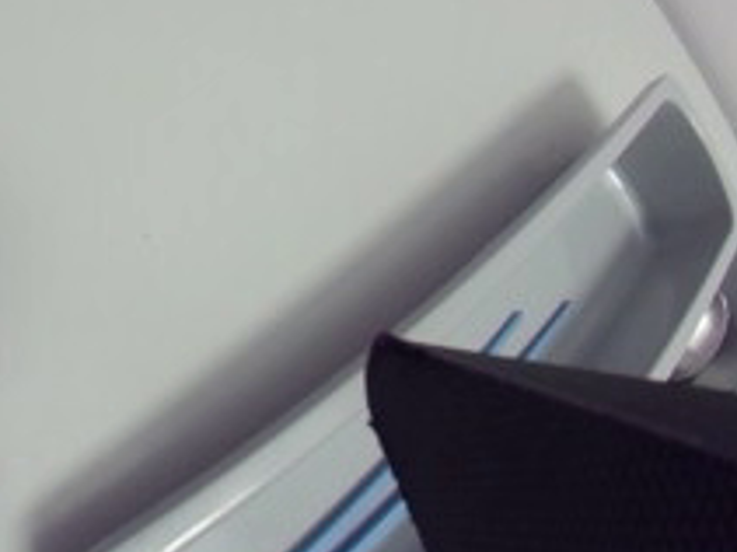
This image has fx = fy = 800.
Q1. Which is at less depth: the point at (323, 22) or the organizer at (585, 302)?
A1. the point at (323, 22)

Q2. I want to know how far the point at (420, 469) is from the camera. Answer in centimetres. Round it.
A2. approximately 10 cm

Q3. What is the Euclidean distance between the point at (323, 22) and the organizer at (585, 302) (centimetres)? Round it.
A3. approximately 18 cm

